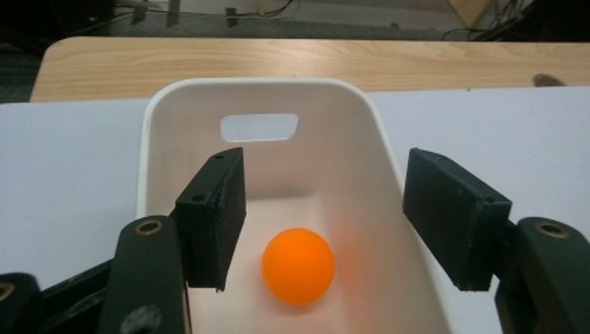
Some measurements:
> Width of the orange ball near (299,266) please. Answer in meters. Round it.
0.04 m
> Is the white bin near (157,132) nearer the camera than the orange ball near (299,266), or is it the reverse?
the white bin
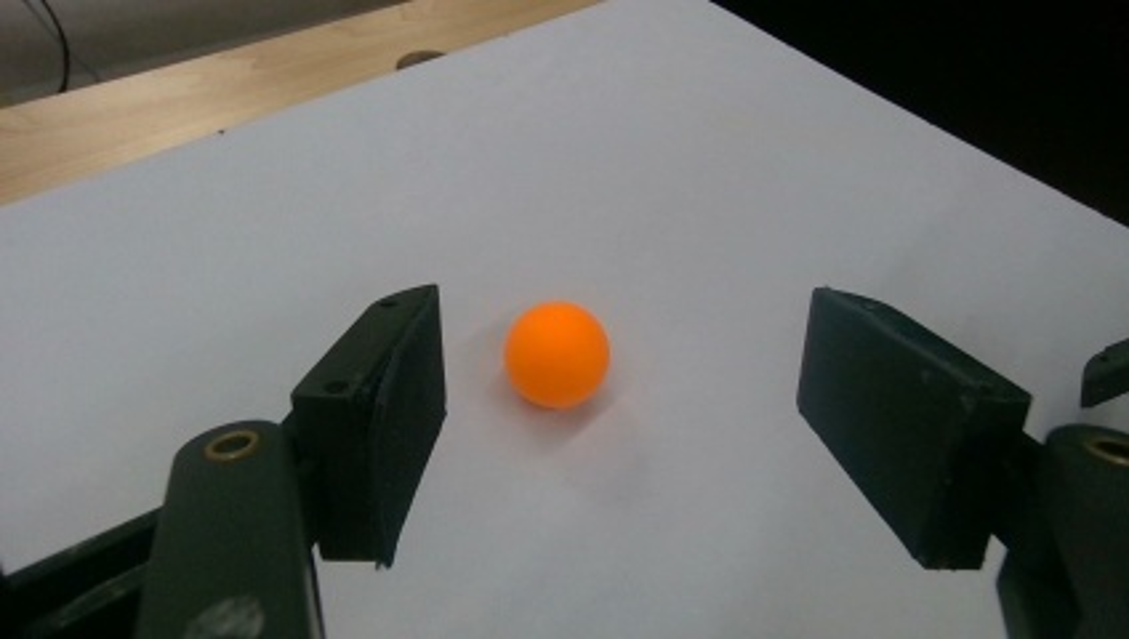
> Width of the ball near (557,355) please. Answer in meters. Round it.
0.04 m
